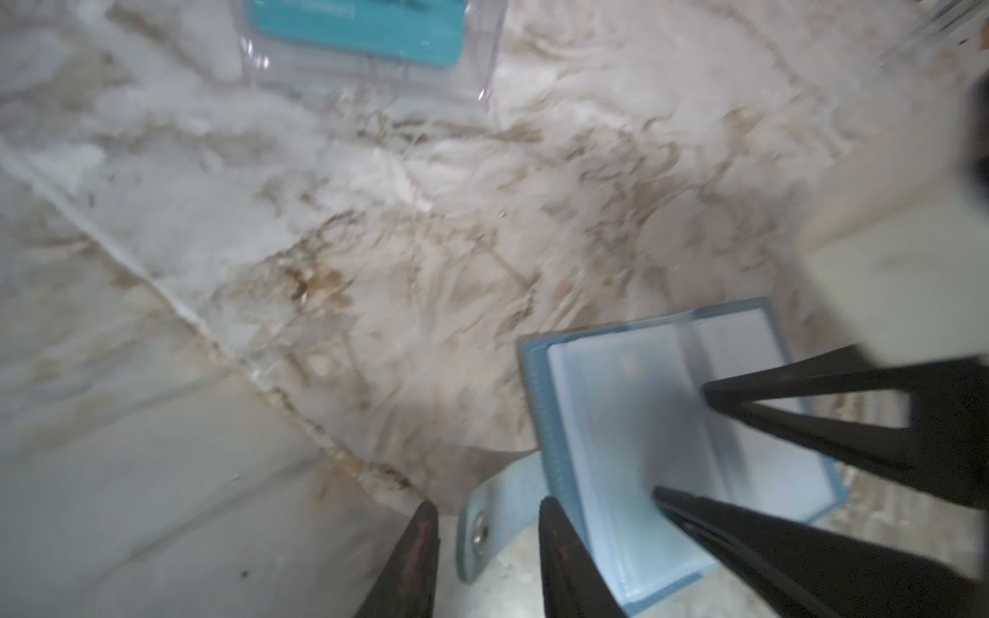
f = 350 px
sideways move to the pale teal credit card at (413, 31):
Left 33mm
the pale teal credit card at (413, 31) approach depth from fingertips:
131mm
Image-frame vertical shift to point the fingers at the pale teal credit card at (413, 31):
Up
